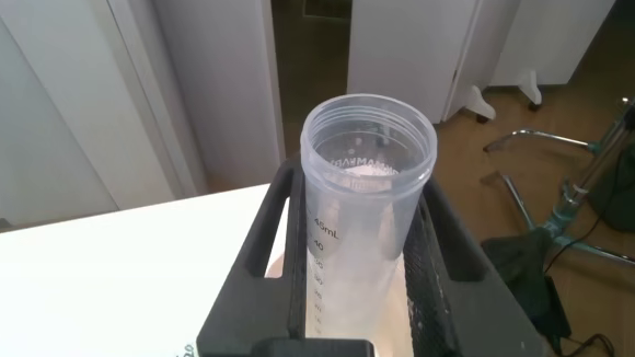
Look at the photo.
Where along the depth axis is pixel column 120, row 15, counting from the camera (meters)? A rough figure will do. I'd say 0.61 meters.
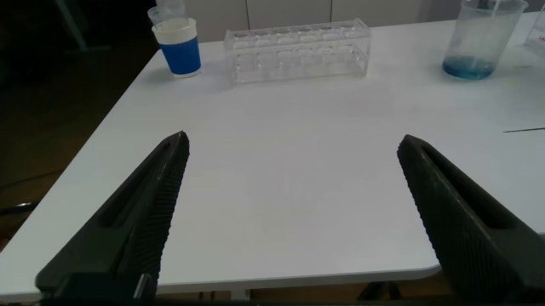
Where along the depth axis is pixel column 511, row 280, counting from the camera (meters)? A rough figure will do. I'd say 0.06 meters.
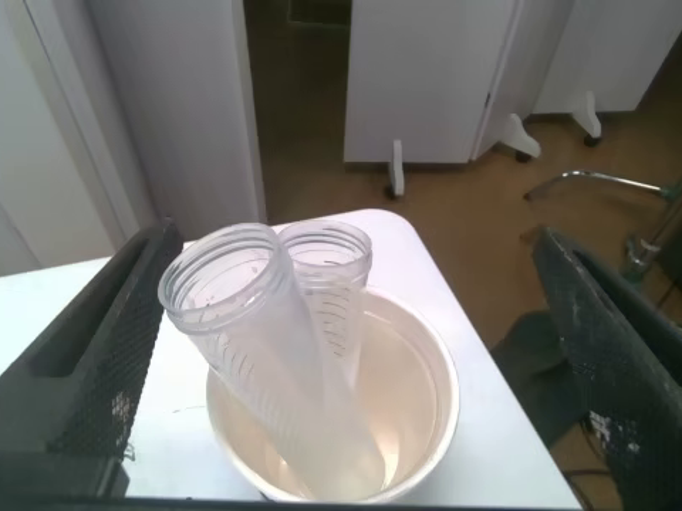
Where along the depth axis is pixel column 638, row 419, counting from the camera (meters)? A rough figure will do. I'd say 0.08 meters.
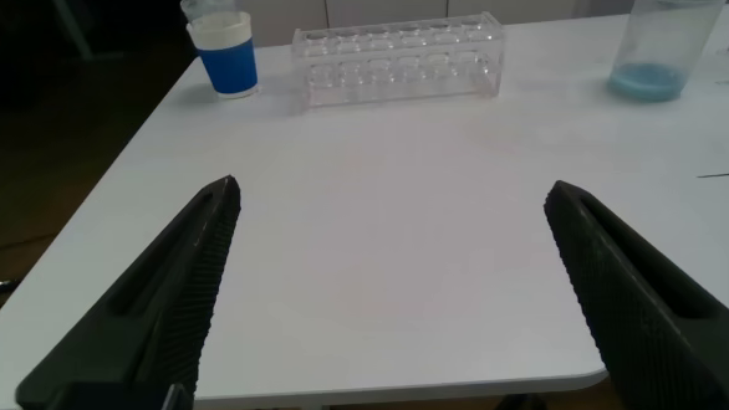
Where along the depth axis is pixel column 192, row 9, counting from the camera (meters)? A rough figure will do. I'd say 0.45 meters.
